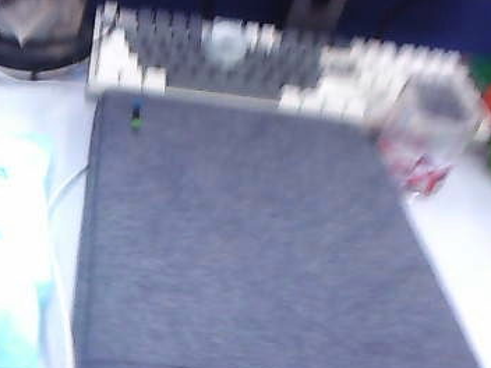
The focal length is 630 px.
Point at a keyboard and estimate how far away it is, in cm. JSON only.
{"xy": [158, 52], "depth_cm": 66.5}
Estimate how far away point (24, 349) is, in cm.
35.2
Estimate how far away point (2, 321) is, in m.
0.36
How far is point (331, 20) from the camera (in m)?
0.76
